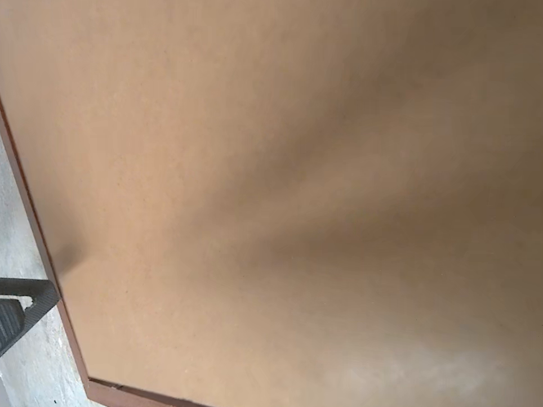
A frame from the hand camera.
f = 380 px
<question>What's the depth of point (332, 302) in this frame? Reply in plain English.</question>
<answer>The distance from the camera to point (332, 302) is 4.0 inches.</answer>
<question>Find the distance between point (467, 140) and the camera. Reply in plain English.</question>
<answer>The estimated depth of point (467, 140) from the camera is 3.0 inches.</answer>
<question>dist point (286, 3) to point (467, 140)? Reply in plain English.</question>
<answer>The Euclidean distance from point (286, 3) to point (467, 140) measures 1.8 inches.</answer>
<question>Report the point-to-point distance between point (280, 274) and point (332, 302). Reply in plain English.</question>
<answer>The distance from point (280, 274) to point (332, 302) is 0.6 inches.</answer>
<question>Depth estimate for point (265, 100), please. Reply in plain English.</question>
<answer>Seen from the camera, point (265, 100) lies at a depth of 3.9 inches.</answer>
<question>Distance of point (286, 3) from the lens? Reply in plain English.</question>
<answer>The camera's distance to point (286, 3) comes out to 3.5 inches.</answer>
